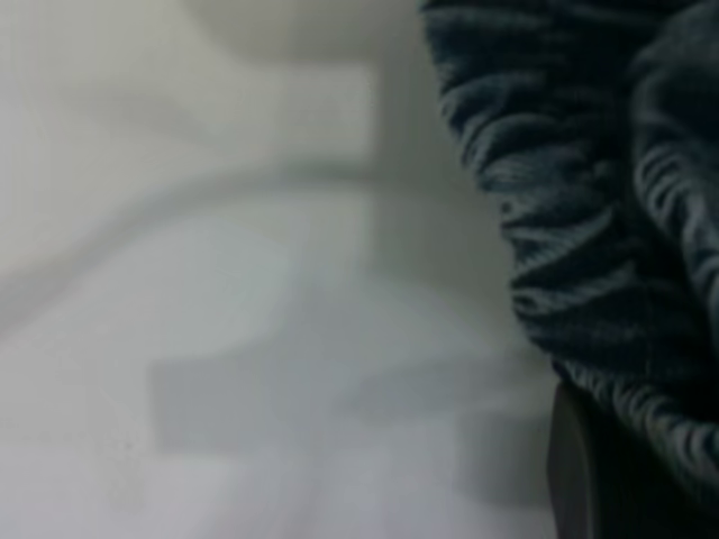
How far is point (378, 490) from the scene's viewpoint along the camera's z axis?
0.13 m

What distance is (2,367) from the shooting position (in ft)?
0.40

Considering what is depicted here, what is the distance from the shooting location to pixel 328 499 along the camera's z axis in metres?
0.13

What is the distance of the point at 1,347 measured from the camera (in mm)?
121
